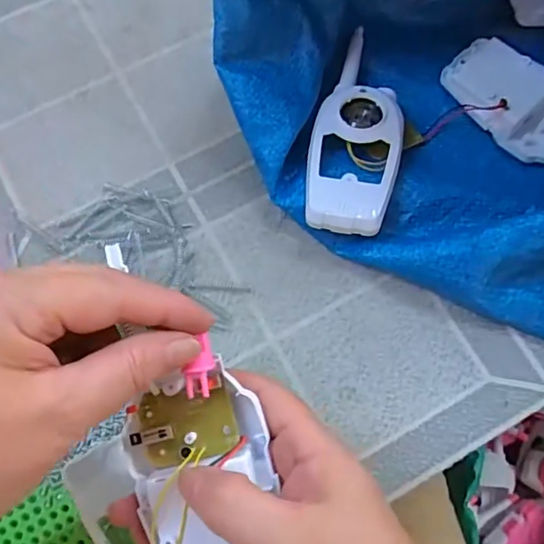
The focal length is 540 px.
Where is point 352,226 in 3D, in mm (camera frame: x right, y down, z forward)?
(50, -28, 337)

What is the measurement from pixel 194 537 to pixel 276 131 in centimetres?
24.2

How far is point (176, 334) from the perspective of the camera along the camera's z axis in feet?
0.695

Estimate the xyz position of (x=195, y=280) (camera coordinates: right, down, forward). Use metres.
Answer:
(-0.051, 0.006, 0.356)

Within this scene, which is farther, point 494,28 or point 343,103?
point 494,28

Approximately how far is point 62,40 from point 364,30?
9.11 inches

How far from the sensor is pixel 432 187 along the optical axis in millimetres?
360

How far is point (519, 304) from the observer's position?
0.338 metres

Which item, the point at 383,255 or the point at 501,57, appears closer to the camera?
the point at 383,255

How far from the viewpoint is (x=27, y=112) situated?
1.321ft

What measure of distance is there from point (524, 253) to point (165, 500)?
24.6 centimetres

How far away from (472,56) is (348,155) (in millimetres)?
127

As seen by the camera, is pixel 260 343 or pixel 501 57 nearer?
pixel 260 343

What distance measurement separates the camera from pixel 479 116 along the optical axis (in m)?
0.380

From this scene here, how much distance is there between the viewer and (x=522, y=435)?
2.492 ft

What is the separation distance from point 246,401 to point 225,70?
21.5cm

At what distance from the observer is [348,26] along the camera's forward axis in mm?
402

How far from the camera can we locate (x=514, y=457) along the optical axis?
0.768 meters

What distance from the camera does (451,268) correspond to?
0.331m

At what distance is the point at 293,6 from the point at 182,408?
263 mm

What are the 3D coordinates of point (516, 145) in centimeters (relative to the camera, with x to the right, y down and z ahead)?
(17.4, -9.0, 38.7)
